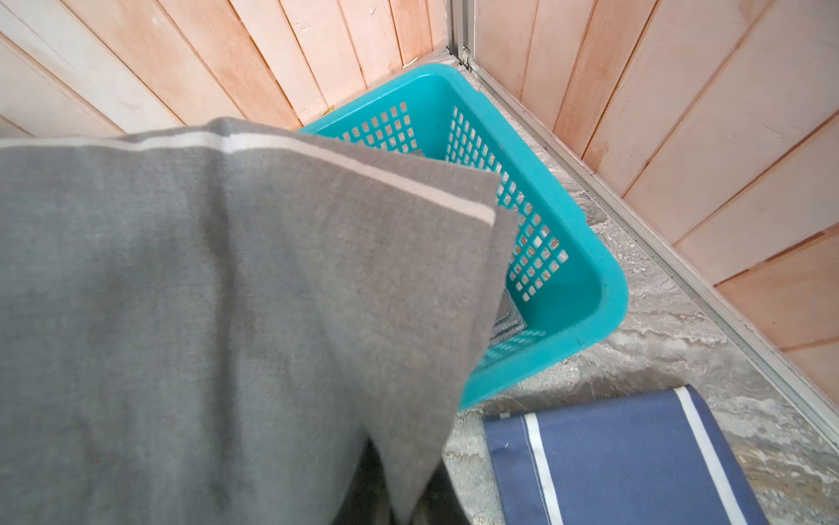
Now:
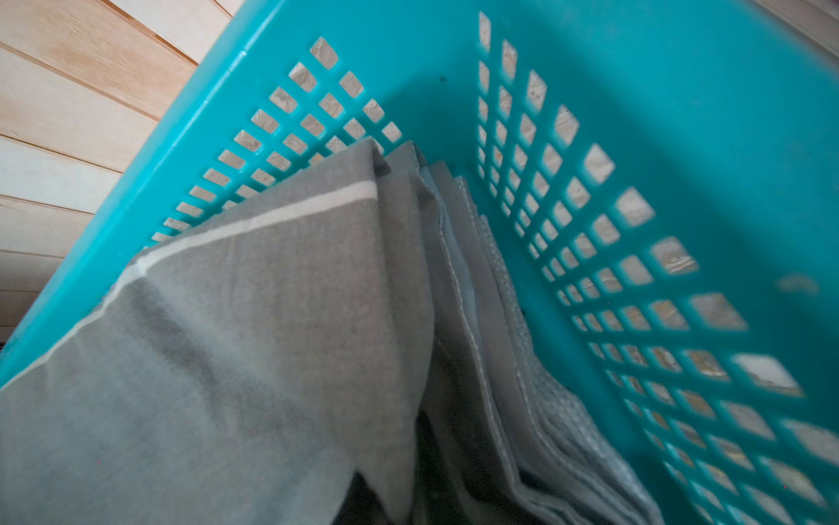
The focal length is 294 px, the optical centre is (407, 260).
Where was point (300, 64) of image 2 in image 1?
[397, 112]
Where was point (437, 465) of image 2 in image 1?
moved
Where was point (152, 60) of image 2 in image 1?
[272, 95]
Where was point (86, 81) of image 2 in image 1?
[232, 93]
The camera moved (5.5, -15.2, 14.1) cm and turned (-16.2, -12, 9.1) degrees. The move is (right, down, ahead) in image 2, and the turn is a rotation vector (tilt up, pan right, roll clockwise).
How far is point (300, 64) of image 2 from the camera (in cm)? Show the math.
Same point in image 1: (397, 112)
Lens distortion: small, but non-square pixels can throw off triangulation
Depth: about 10.0 cm
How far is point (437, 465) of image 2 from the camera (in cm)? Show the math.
Same point in image 1: it moved, so can't triangulate
Depth: about 7.3 cm
